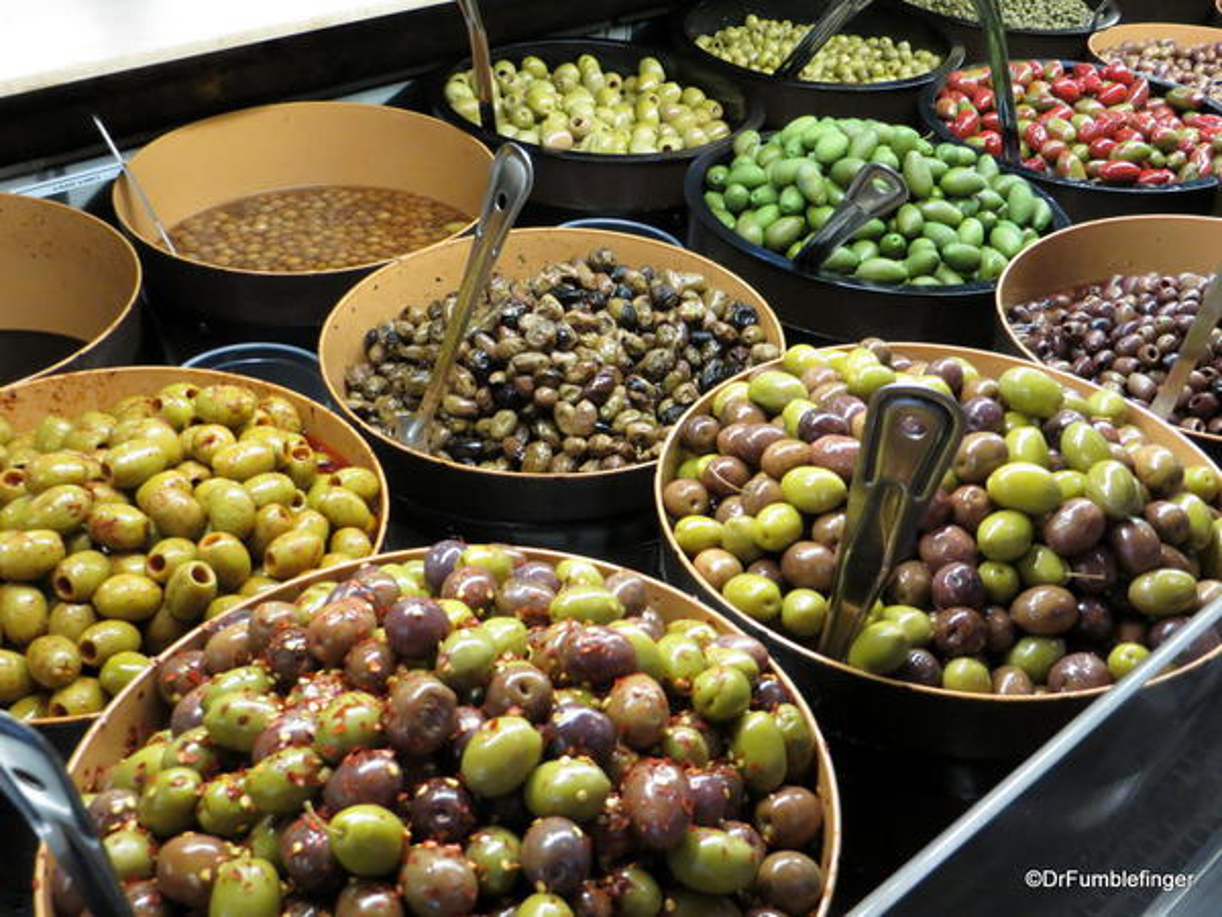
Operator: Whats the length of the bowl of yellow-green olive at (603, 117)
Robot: 0.9 feet
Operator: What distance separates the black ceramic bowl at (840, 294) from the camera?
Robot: 3.6 feet
